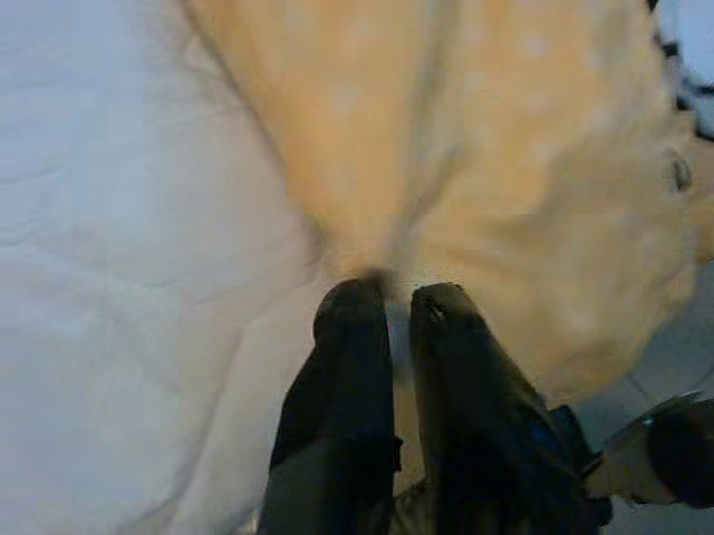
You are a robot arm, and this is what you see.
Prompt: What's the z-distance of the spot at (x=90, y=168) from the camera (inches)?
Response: Roughly 7.7 in.

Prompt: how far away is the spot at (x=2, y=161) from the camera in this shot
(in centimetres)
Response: Roughly 19.3 cm.

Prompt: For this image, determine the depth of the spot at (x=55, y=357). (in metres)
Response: Roughly 0.175 m.

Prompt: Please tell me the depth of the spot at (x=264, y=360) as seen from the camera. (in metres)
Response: Roughly 0.191 m.

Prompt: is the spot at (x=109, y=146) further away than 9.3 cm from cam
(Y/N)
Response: Y.

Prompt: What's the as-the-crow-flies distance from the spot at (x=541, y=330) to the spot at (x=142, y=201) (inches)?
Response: Roughly 6.9 in.

